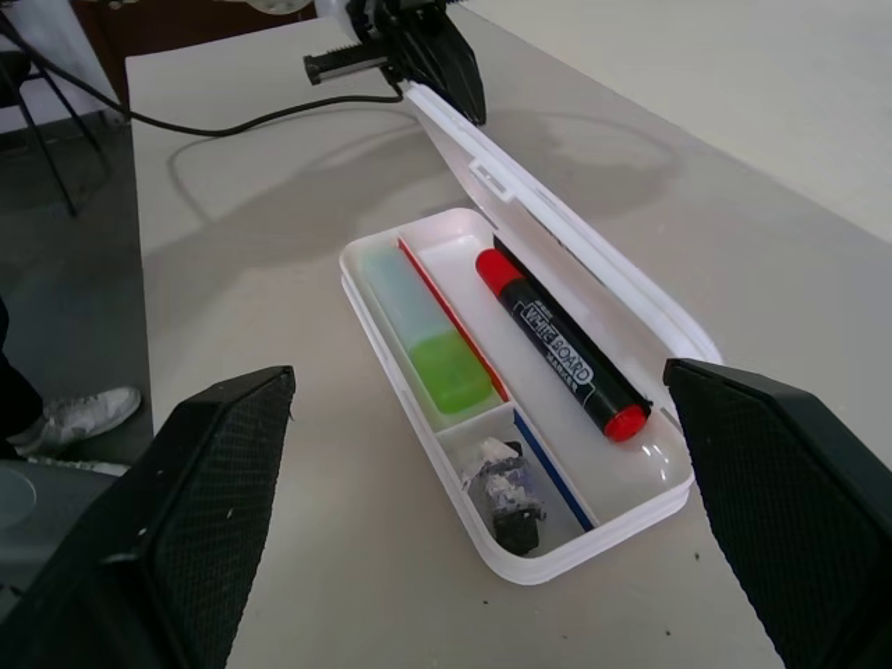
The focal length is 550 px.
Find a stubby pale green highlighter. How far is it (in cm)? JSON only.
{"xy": [456, 382], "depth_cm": 23.5}
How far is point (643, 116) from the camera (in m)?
0.432
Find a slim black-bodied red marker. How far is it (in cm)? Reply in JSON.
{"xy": [605, 400], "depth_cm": 22.2}
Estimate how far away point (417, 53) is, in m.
0.281
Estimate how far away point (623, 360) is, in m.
0.224
